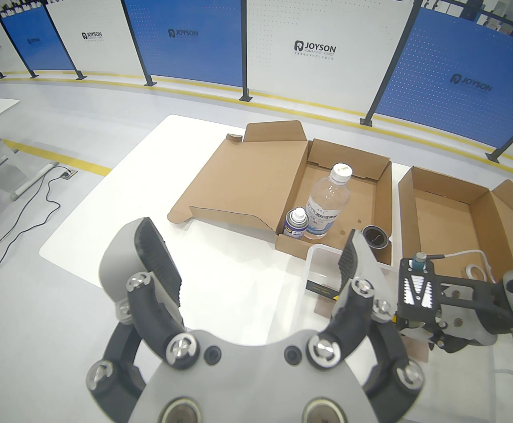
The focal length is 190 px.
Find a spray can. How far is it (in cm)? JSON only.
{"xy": [296, 219], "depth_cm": 34.0}
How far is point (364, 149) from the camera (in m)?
1.848
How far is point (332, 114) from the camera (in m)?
2.166
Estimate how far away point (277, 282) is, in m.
0.384
